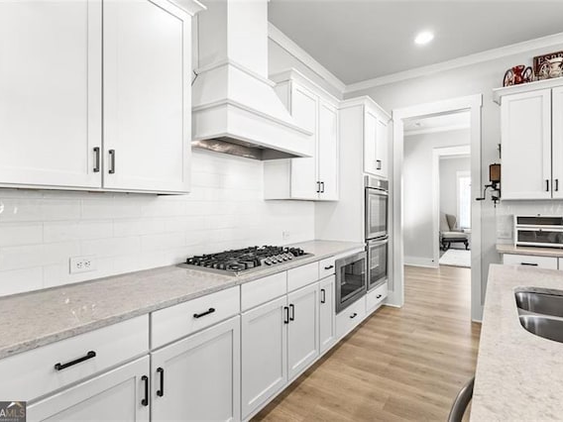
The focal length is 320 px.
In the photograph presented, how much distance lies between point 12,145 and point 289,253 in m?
1.74

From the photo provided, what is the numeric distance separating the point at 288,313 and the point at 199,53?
1899 millimetres

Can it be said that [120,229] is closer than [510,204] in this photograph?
Yes

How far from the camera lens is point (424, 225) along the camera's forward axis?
686 centimetres

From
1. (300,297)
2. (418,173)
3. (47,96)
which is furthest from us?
(418,173)

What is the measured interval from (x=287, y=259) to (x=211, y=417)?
1.04m

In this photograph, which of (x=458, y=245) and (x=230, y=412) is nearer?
(x=230, y=412)

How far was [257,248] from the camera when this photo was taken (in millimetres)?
2697

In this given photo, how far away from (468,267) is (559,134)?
4.14 meters

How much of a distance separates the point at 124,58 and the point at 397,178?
11.5 feet

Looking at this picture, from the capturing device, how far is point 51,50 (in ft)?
4.30

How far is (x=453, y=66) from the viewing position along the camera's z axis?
3.81 meters

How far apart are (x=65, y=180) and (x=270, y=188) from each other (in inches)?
71.9

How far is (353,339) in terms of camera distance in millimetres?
3182

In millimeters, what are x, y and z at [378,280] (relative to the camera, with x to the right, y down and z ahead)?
(1154, 835, 3844)

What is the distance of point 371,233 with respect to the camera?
3.64m

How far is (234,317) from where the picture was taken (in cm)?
175

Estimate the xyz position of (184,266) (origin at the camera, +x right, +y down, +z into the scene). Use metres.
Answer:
(-0.62, 0.36, 2.07)

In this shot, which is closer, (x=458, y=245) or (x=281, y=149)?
(x=281, y=149)

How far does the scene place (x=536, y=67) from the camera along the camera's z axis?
3.33 metres

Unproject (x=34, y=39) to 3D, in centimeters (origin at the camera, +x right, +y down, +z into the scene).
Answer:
(-97, -68, 127)

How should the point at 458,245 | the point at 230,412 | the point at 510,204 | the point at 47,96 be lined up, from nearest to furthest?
the point at 47,96 < the point at 230,412 < the point at 510,204 < the point at 458,245

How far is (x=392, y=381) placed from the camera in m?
2.41
